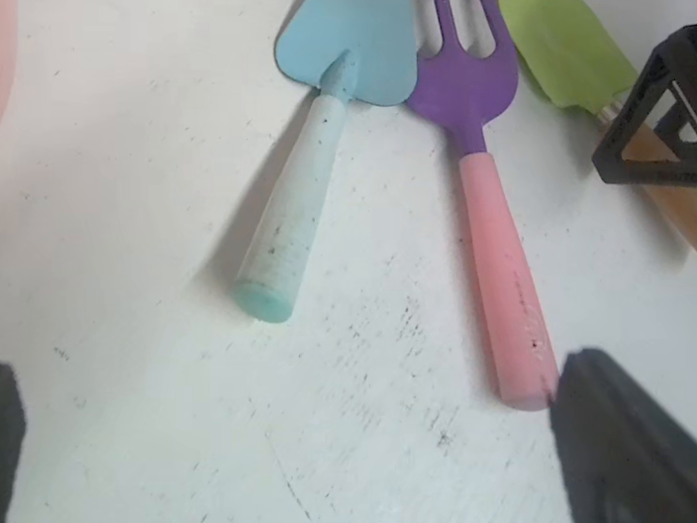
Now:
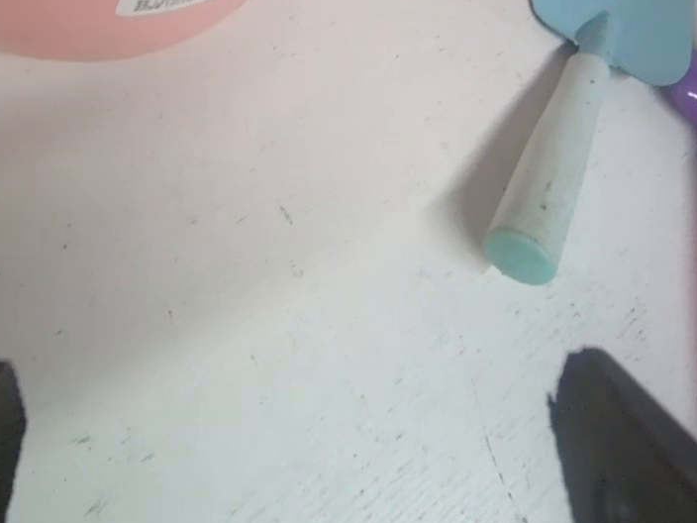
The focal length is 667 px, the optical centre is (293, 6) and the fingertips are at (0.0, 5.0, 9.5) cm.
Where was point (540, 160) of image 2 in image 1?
[274, 209]
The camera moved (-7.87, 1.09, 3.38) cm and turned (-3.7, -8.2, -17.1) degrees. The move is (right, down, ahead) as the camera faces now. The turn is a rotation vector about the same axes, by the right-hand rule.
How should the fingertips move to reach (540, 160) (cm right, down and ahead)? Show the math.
Match in image 1: (274, 209)
Lens distortion: small
With the camera's turn undone = (274, 209) rotated by (3.7, 8.2, 17.1) degrees = (316, 163)
Parallax in x = 316 - 540 = -224 px
Pixels from centre = 316 - 293 = 23 px
Depth = (focal length · move right - pixels from centre · move ahead) / parallax = (667 · (-7.87) - 23 · 3.38) / (-224) = (-5249.29 - 77.74) / (-224) = -5327.03 / (-224) = 23.8 cm
Right of the camera ≈ 8.8 cm
Down from the camera ≈ 5.2 cm
Offset = (right, down, depth) - fingertips = (8.8, 5.2, 23.8) - (0.0, 5.0, 9.5) = (8.8, 0.2, 14.3) cm
Between the fingers? no
